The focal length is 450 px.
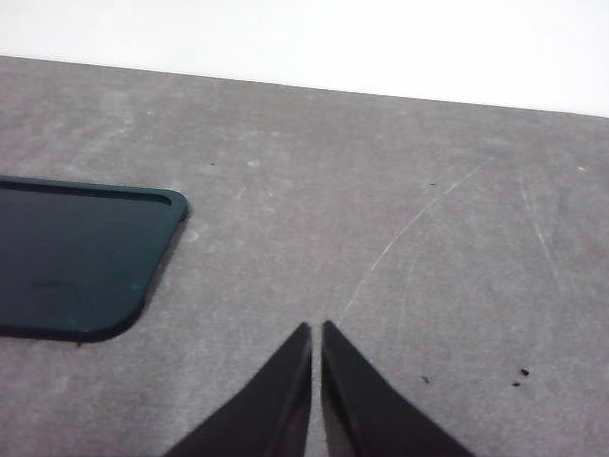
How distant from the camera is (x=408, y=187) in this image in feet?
1.471

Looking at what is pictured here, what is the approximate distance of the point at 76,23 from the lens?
0.649 metres

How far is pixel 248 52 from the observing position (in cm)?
66.1

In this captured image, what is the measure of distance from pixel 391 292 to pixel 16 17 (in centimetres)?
67.2

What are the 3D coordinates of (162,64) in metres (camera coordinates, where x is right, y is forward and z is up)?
(-0.210, 0.675, 0.243)

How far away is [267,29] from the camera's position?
64.3 centimetres

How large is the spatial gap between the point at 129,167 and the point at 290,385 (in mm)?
391

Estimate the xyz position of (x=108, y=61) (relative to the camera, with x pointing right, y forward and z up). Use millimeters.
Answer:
(-289, 676, 247)

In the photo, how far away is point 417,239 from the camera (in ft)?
1.220

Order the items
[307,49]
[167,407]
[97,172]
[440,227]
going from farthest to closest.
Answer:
1. [307,49]
2. [97,172]
3. [440,227]
4. [167,407]

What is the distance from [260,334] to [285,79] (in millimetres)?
499

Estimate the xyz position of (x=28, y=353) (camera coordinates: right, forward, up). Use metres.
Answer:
(-0.149, 0.247, -0.068)

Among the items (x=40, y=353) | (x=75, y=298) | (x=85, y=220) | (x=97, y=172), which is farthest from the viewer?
(x=97, y=172)

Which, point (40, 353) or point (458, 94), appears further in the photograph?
point (458, 94)

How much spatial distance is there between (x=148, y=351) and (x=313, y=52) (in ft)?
1.728

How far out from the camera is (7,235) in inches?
12.81

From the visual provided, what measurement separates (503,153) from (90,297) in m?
0.474

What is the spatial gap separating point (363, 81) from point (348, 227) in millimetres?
373

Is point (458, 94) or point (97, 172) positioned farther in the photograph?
point (458, 94)

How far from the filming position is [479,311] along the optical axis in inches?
12.04

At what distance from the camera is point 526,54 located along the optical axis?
64.7 centimetres

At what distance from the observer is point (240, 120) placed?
55.5 centimetres

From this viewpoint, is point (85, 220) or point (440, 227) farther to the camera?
point (440, 227)
